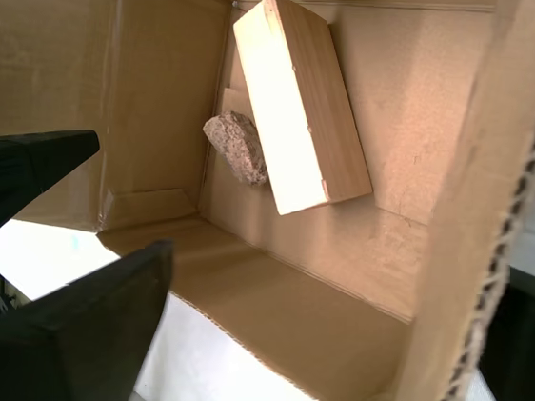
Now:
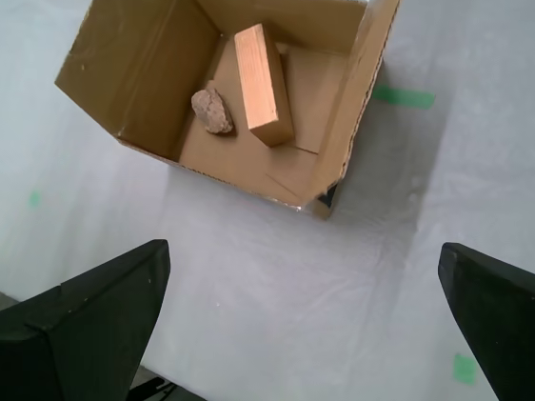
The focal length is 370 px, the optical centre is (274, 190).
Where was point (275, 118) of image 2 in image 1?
[322, 199]
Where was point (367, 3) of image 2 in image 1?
out of view
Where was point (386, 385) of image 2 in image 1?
out of view
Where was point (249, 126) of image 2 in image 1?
[280, 209]
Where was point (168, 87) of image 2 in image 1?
[159, 127]
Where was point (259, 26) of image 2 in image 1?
out of view
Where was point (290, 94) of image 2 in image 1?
[356, 105]
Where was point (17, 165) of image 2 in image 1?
hidden
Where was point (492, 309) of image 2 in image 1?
on the gripper
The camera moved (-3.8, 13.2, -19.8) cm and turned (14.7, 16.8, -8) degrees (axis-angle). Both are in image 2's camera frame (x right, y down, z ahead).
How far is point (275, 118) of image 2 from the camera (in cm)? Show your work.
In image 1: (322, 199)
Lens distortion: small
Corrected for the turn = (322, 199) rotated by (-14.7, -16.8, 8) degrees = (203, 297)
Disparity in y = 297 − 118 = 179 px
Pixels from centre = 297 − 190 = 107 px
Depth = (focal length × move down − pixels from centre × move ahead) / disparity = (370 × 13.2 − 107 × (-19.8)) / 179 = (4884 − (-2118.6)) / 179 = 7002.6 / 179 = 39.1 cm
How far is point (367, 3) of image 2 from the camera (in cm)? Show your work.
In image 1: out of view, so can't triangulate
Depth ≈ 34.0 cm
